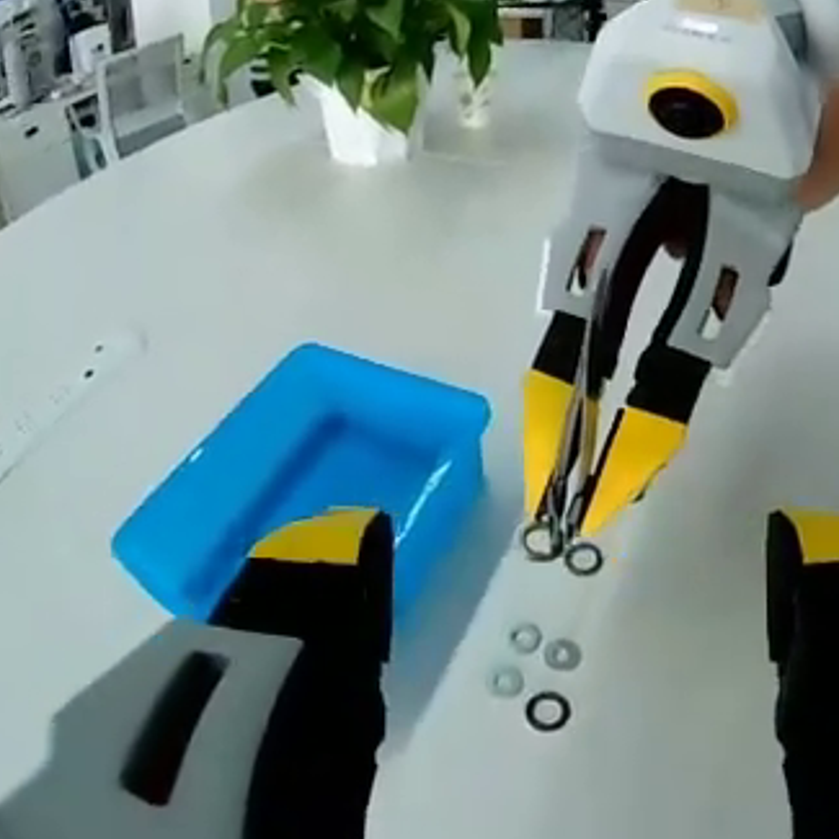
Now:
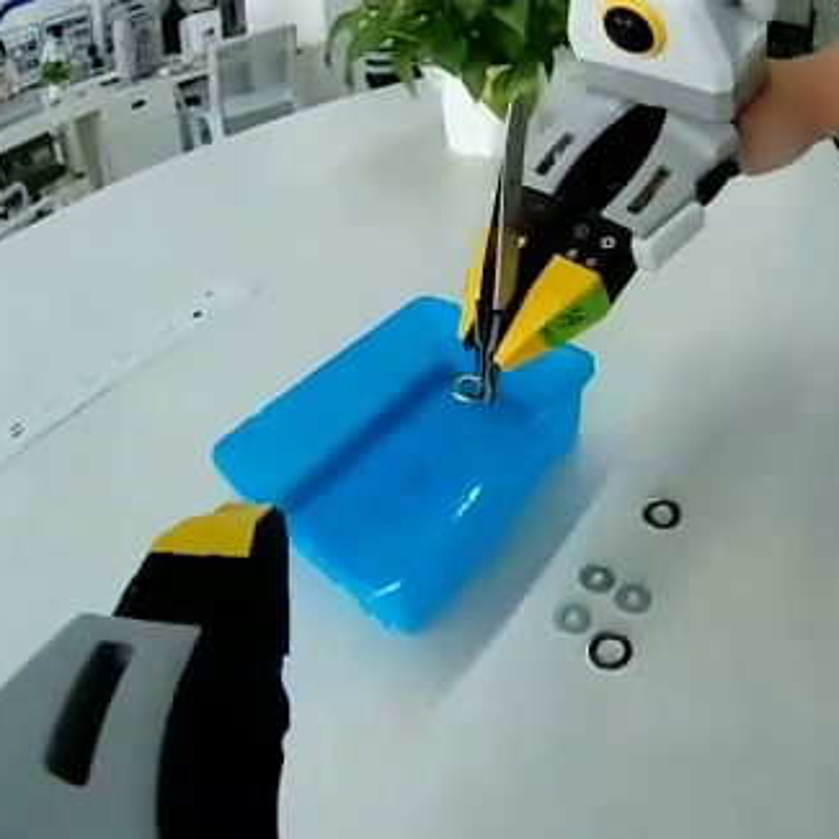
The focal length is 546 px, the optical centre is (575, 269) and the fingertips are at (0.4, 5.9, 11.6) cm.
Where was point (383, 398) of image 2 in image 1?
[273, 464]
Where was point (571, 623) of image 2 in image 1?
[504, 686]
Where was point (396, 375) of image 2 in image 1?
[285, 437]
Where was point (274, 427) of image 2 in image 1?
[170, 508]
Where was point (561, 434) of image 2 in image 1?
[464, 486]
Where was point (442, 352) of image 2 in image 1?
[332, 405]
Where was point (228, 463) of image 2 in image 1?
[128, 553]
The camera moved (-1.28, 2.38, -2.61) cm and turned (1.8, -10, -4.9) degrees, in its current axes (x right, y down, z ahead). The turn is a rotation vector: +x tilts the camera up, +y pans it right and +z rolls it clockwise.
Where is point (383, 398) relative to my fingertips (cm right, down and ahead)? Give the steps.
In image 1: (273, 464)
Lens distortion: too large to triangulate
Estimated depth ≈ 30.1 cm
Right of the camera ≈ -11.3 cm
Down from the camera ≈ 7.6 cm
From the fingertips = (right, down, depth) − fingertips = (-11.3, 7.6, 30.1) − (0.4, 5.9, 11.6) = (-11.7, 1.7, 18.5) cm
Would closing now pinch that exact spot? no
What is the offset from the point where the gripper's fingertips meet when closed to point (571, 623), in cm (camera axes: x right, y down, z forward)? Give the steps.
In image 1: (504, 686)
Lens distortion: too large to triangulate
Estimated depth ≈ 19.8 cm
Right of the camera ≈ -0.1 cm
Down from the camera ≈ 15.1 cm
From the fingertips = (right, down, depth) − fingertips = (-0.1, 15.1, 19.8) − (0.4, 5.9, 11.6) = (-0.5, 9.2, 8.2) cm
Would closing now pinch that exact spot? no
